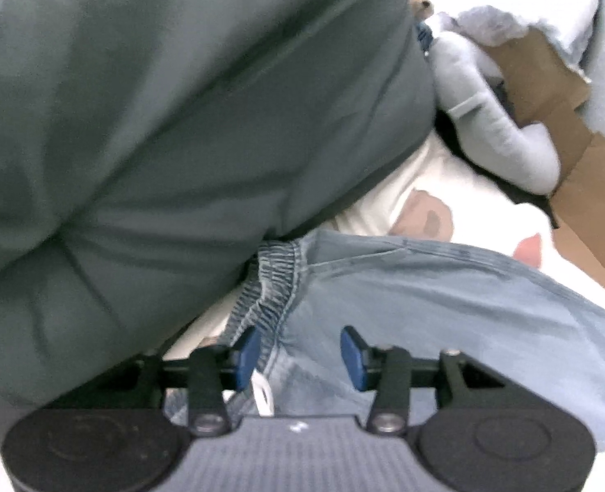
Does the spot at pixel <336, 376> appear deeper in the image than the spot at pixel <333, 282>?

no

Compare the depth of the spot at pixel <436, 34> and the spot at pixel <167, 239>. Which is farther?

spot at pixel <436, 34>

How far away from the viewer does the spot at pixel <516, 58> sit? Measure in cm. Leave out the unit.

39.4

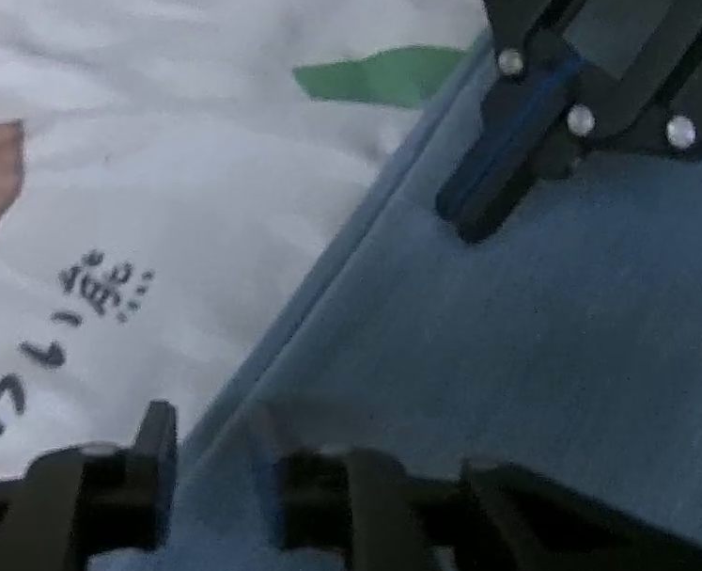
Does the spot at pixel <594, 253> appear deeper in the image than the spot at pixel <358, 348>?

yes

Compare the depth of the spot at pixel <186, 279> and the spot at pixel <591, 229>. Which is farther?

spot at pixel <591, 229>

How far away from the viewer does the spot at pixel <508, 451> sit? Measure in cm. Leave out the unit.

20.8

